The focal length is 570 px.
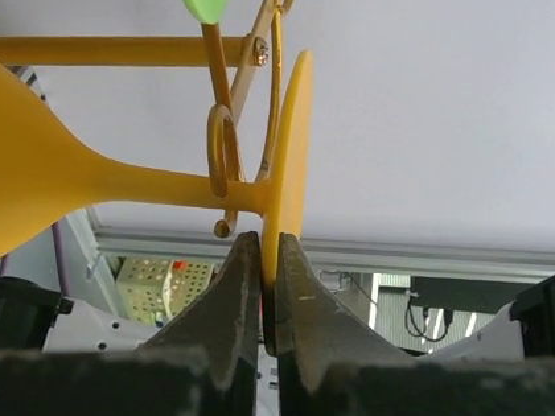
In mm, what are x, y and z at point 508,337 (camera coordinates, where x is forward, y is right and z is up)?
(332, 133, -74)

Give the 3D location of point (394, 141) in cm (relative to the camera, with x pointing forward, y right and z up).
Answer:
(65.2, 13.4, 7.6)

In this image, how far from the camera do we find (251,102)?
24.96 inches

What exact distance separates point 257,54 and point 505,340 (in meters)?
0.239

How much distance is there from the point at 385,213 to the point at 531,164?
187 mm

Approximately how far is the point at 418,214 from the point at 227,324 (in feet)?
2.222

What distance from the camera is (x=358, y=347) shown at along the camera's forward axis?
0.253 ft

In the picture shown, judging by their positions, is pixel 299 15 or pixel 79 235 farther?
pixel 79 235

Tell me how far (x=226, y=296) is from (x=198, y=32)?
0.515 meters

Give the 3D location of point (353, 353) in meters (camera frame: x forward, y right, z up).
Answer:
(0.076, 0.010, -0.019)

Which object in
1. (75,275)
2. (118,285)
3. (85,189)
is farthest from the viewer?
(118,285)

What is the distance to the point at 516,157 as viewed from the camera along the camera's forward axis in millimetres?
649

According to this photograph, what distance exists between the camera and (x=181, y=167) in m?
0.724

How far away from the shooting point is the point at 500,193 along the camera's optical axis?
0.693m

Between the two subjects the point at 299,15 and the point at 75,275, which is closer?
the point at 299,15

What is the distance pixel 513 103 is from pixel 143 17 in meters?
0.394

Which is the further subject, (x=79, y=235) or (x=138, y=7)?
(x=79, y=235)

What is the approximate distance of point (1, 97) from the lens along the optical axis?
5.36 inches

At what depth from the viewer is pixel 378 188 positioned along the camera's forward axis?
71.2 centimetres

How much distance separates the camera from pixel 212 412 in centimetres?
4.0

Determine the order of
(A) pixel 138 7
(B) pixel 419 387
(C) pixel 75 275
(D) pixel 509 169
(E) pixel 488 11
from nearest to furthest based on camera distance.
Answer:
(B) pixel 419 387, (E) pixel 488 11, (A) pixel 138 7, (D) pixel 509 169, (C) pixel 75 275

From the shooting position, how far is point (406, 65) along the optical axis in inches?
22.61

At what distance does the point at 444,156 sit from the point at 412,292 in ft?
1.175
